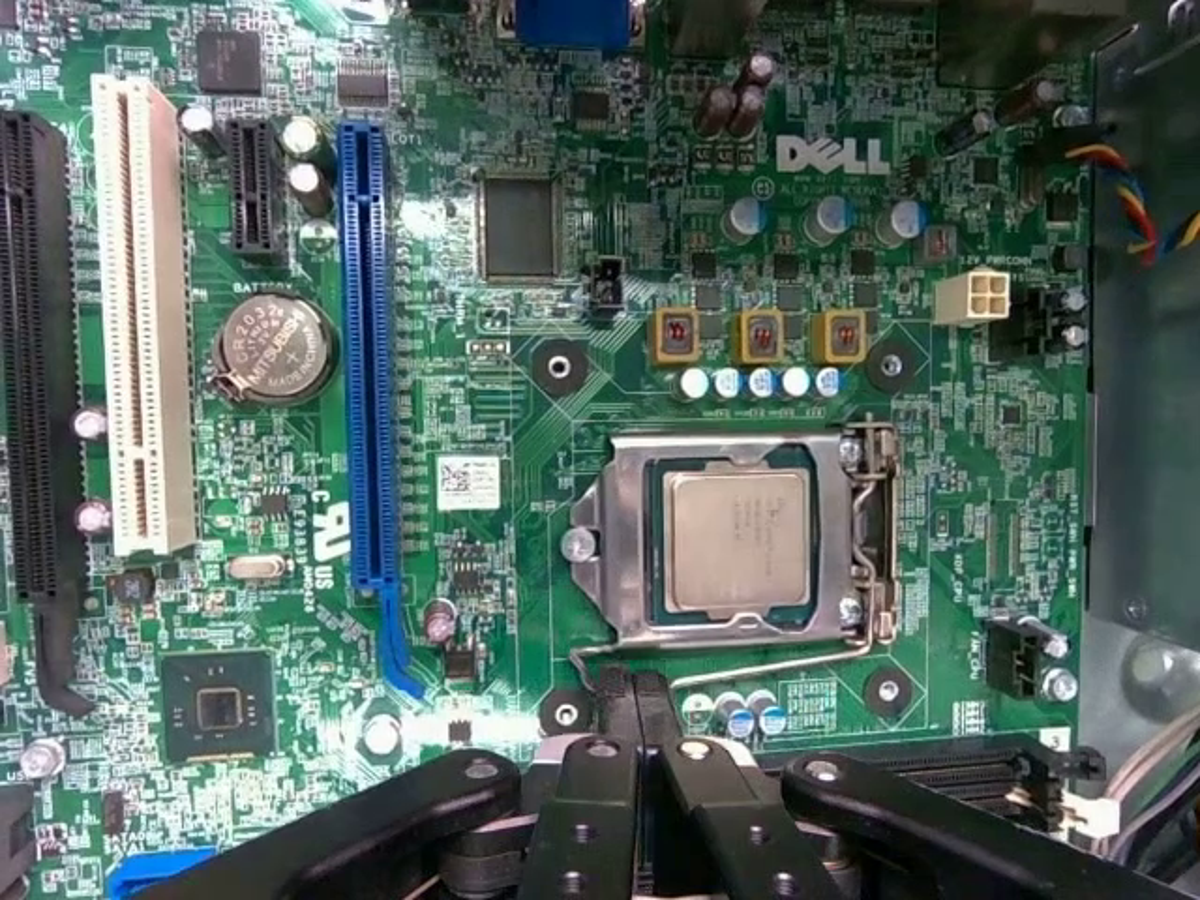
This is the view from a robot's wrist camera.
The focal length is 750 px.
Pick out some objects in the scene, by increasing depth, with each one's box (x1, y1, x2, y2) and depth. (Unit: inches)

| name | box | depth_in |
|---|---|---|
| multicolored wire bundle | [1065, 142, 1200, 264] | 5.4 |
| silver coin cell battery | [212, 292, 338, 405] | 5.8 |
| silver coin cell battery | [802, 195, 853, 248] | 6.2 |
| green computer motherboard | [0, 0, 1089, 898] | 6.4 |
| white wire connector | [1059, 791, 1121, 840] | 6.4 |

